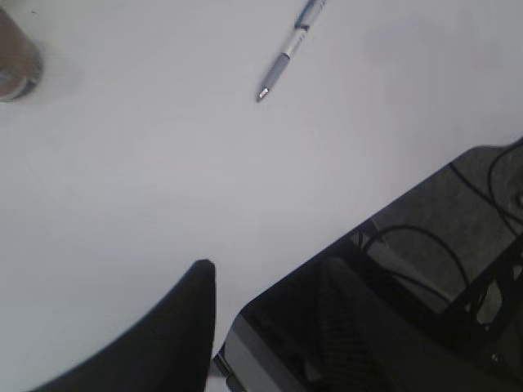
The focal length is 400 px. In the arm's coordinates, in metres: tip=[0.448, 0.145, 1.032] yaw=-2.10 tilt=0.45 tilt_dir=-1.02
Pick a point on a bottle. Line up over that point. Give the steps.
Bottle: pixel (20, 65)
Spot straight below the gripper: (203, 221)
Gap right in the picture ≈ -0.149 m
Gap up in the picture ≈ 0.128 m
Picture right, in the arm's axes = (cos(yaw), sin(yaw)) = (cos(-2.10), sin(-2.10)) = (-0.505, -0.863)
Picture up, in the arm's axes = (-sin(yaw), cos(yaw)) = (0.863, -0.505)
Move = gap right * picture right + gap up * picture up = -0.149 * (-0.505, -0.863) + 0.128 * (0.863, -0.505) = (0.186, 0.064) m
Goal = tip + move = (0.448, 0.145) + (0.186, 0.064) = (0.634, 0.209) m
Distance to move = sqrt(0.186^2 + 0.064^2) = 0.197 m
Lined up before the move (within 0.02 m)? 0.197 >= 0.02, so no
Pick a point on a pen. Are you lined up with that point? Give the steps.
Pen: pixel (302, 30)
Spot straight below the gripper: (203, 221)
Gap right in the picture ≈ 0.099 m
Gap up in the picture ≈ 0.195 m
Picture right, in the arm's axes = (cos(yaw), sin(yaw)) = (cos(-2.10), sin(-2.10)) = (-0.505, -0.863)
Picture up, in the arm's axes = (-sin(yaw), cos(yaw)) = (0.863, -0.505)
Move = gap right * picture right + gap up * picture up = 0.099 * (-0.505, -0.863) + 0.195 * (0.863, -0.505) = (0.118, -0.184) m
Goal = tip + move = (0.448, 0.145) + (0.118, -0.184) = (0.566, -0.039) m
Distance to move = sqrt(0.118^2 + (-0.184)^2) = 0.219 m
Lined up (within 0.02 m)? 0.219 >= 0.02, so no
